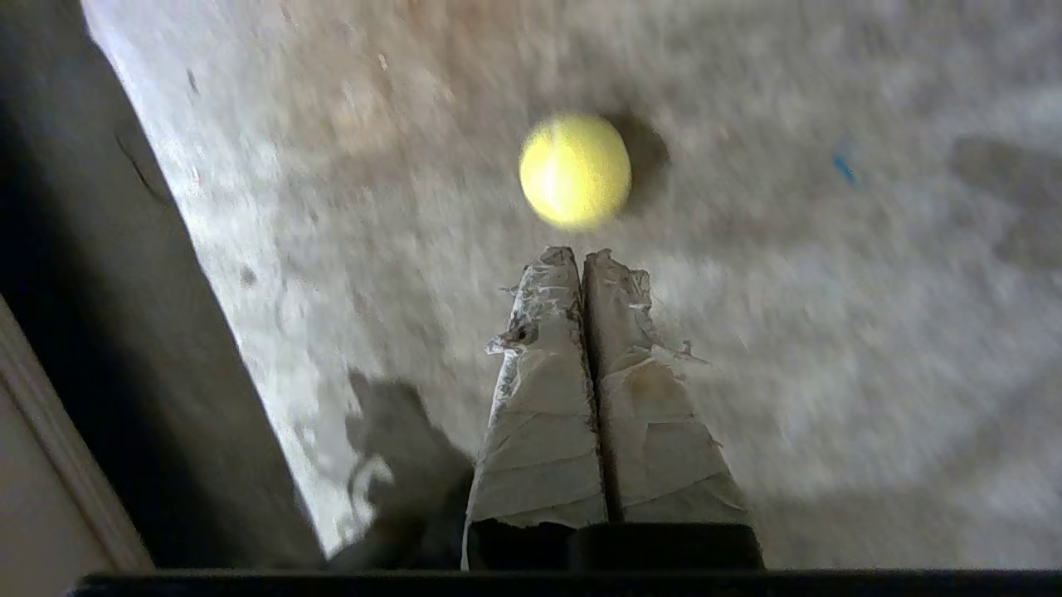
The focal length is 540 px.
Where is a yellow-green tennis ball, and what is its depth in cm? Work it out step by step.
Pixel: (573, 158)
Edge pixels: (575, 114), (575, 228)
Apparent size = 228 - 114 = 114 px
Physical size ≈ 6.6 cm
Depth = focal length × physical size / apparent size = 540 × 6.6 / 114 = 31.3 cm
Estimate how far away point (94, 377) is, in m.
0.82
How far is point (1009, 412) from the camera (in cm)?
30.0
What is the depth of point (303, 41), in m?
0.42
